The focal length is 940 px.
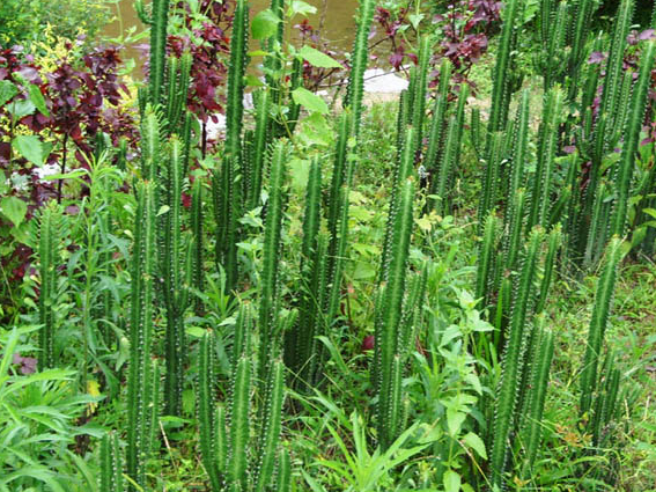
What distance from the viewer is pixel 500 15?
505 cm

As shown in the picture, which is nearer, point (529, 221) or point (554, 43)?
point (529, 221)

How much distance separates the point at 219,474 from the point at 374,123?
3564 mm

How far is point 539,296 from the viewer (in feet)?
9.84

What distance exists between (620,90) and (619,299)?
0.89 meters

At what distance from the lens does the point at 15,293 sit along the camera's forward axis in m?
3.57

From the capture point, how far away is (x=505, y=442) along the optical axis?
2726 millimetres

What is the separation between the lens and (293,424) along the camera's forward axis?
3.22 meters

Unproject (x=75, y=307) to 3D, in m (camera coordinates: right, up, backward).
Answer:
(-0.87, -0.21, -3.24)

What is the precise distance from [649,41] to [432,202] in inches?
50.3

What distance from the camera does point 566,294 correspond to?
4015 mm

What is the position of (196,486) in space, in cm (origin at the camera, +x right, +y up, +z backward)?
(-41, -74, -290)

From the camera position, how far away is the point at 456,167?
463 centimetres

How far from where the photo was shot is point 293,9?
11.6 feet

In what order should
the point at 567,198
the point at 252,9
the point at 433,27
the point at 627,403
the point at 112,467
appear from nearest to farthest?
the point at 112,467 → the point at 627,403 → the point at 567,198 → the point at 433,27 → the point at 252,9

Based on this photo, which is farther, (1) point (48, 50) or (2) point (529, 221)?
(1) point (48, 50)

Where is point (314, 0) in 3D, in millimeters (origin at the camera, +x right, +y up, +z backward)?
(-142, 2522, -9662)

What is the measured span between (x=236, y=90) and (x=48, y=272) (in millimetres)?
1048

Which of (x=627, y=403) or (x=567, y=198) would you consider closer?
(x=627, y=403)

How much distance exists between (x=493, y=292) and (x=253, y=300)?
84 cm

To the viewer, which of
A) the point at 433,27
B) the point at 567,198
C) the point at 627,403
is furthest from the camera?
the point at 433,27

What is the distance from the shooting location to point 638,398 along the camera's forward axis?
3.27 metres

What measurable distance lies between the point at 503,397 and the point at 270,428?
78 centimetres
